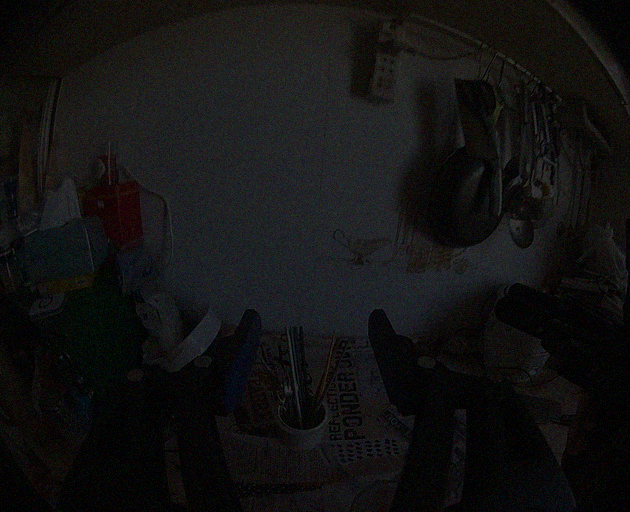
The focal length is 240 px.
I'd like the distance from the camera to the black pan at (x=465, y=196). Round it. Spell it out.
Forty centimetres.

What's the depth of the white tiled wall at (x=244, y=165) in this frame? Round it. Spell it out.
Forty-four centimetres.

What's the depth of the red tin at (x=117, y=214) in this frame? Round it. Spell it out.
Thirty-eight centimetres.

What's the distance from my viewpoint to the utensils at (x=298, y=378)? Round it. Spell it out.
Thirty-eight centimetres.

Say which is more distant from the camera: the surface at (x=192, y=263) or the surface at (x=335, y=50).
The surface at (x=192, y=263).

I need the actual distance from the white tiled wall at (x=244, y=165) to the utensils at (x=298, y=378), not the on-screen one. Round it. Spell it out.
Forty-one centimetres.

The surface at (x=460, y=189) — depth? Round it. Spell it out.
Forty centimetres.

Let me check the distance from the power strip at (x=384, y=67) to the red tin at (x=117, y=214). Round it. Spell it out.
Sixty-one centimetres.

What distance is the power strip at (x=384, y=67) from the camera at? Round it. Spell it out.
Thirty-five centimetres.

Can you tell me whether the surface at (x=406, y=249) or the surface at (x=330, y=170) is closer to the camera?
The surface at (x=330, y=170).

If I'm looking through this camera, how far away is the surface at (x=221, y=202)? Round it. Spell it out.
Forty-seven centimetres.

